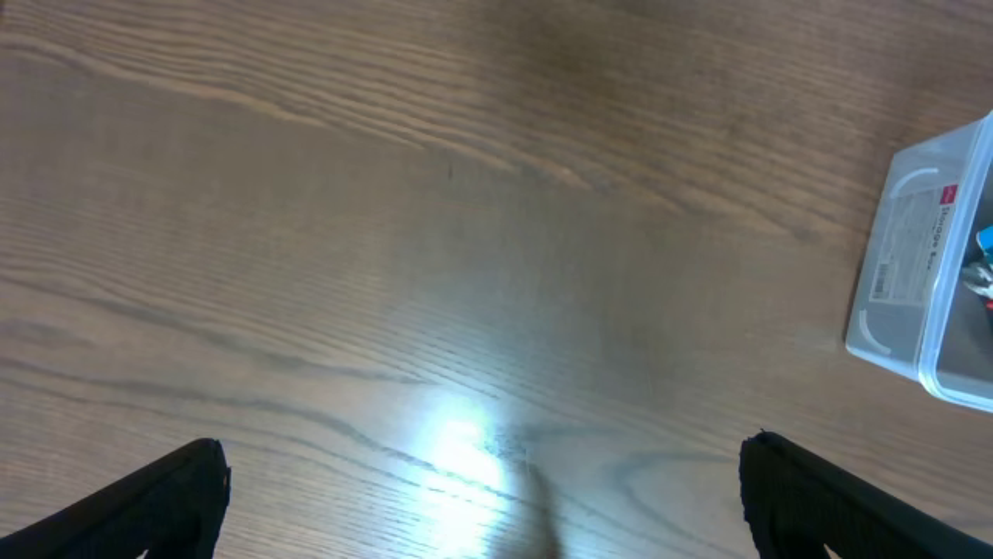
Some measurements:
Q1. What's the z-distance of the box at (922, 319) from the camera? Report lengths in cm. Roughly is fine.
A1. 31

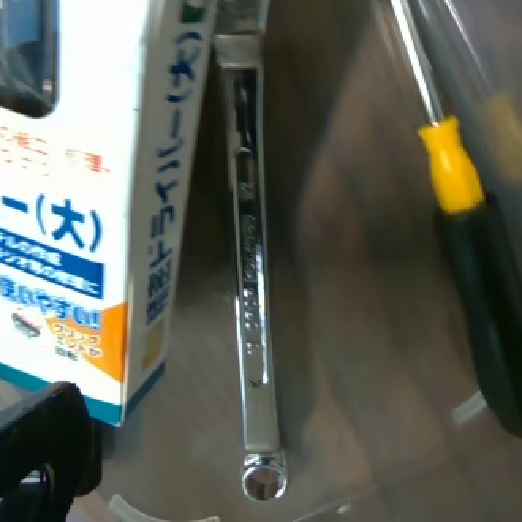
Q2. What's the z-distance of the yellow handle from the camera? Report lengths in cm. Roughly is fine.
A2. 14

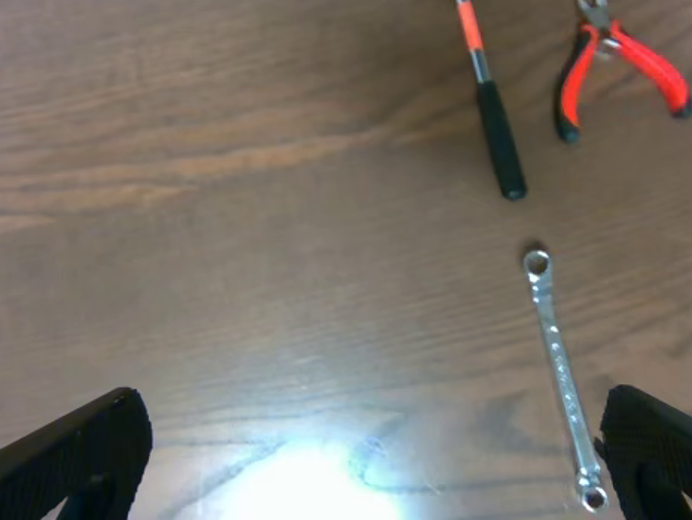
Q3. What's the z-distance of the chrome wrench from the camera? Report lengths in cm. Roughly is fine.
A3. 32

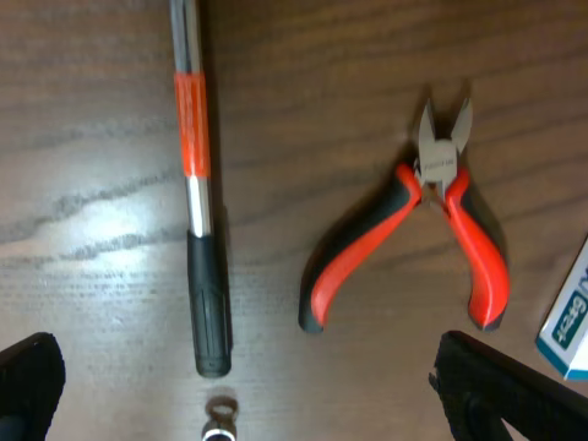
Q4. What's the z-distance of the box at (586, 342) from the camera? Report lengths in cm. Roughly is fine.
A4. 16

